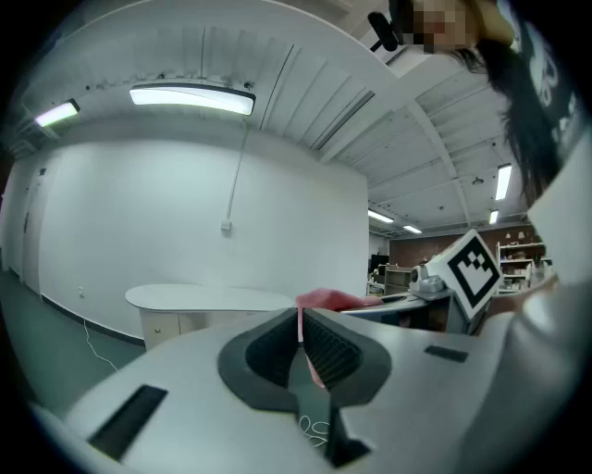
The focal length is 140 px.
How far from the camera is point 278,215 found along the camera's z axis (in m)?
1.499

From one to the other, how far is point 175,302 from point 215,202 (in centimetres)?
96.0

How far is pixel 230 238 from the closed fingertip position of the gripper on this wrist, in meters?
1.344

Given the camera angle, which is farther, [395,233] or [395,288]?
[395,233]

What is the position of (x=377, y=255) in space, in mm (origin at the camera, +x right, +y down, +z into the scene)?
(2872, 642, 4490)

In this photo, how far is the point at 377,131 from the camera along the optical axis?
4.302 ft

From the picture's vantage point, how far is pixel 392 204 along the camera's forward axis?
10.192 ft

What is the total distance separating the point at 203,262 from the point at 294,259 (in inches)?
36.50

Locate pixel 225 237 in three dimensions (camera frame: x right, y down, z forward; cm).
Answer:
(-69.4, -0.4, 126.4)

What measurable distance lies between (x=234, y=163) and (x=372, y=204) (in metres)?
3.236

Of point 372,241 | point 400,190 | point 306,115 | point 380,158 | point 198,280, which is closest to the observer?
point 198,280

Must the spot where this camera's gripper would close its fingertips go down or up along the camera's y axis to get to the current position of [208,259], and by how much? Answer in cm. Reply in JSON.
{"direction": "down", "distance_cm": 15.4}

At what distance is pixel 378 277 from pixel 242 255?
11.915 feet

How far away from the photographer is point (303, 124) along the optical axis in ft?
4.608

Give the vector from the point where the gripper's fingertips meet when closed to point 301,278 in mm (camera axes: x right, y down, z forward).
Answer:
(43, 405, 1427)

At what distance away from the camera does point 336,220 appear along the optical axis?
71.32 inches

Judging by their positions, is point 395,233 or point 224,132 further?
point 395,233

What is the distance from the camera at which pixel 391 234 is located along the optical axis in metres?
4.795

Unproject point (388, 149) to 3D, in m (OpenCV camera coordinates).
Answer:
(1.290, -1.238, 1.539)

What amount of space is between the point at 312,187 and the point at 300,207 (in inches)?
13.54

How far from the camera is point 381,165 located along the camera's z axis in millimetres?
1889

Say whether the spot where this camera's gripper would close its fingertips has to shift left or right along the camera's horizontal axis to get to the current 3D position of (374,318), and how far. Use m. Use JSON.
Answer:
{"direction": "right", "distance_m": 0.075}

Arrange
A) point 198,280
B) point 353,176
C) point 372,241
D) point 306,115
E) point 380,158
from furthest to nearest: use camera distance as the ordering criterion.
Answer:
point 372,241 > point 353,176 > point 380,158 > point 306,115 > point 198,280

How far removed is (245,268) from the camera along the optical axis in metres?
1.314

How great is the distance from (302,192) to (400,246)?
5.349 metres

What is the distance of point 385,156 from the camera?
169.3 centimetres

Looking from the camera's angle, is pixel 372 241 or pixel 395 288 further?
pixel 372 241
